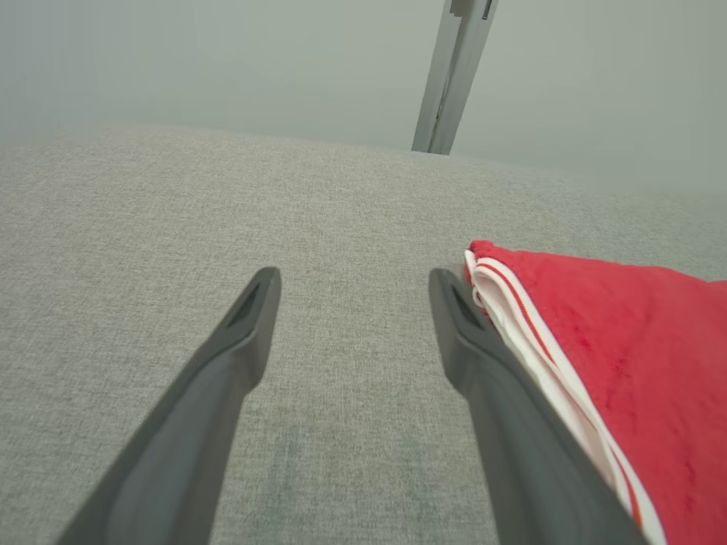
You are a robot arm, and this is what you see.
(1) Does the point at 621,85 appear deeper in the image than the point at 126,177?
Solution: Yes.
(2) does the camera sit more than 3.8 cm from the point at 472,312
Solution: Yes.
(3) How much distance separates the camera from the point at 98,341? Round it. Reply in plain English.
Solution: It's 17 cm away.
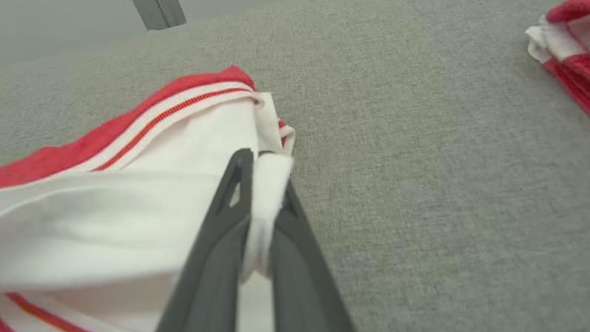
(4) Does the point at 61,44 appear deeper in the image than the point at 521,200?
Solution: Yes.
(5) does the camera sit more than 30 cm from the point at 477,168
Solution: No.
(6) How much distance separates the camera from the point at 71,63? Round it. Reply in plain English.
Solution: It's 30 cm away.
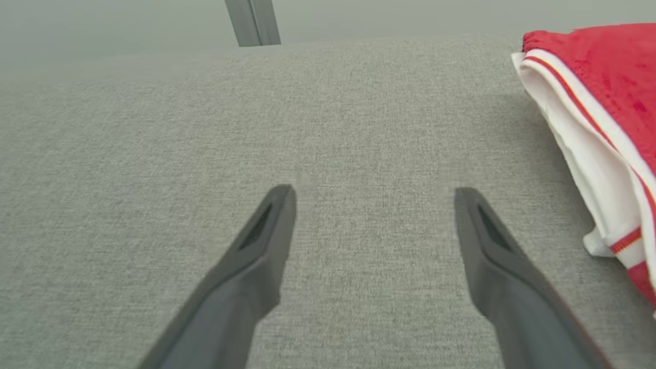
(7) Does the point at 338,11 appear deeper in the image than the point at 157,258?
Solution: Yes.
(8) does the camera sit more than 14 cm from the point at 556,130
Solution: Yes.
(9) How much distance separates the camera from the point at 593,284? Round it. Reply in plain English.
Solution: It's 16 cm away.
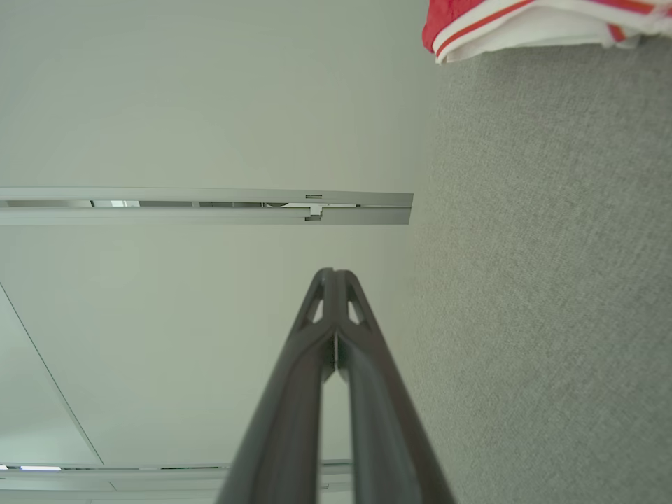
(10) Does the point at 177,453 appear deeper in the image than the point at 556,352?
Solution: Yes.
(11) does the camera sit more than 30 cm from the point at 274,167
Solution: Yes.
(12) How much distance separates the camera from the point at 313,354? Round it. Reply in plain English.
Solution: It's 8 cm away.
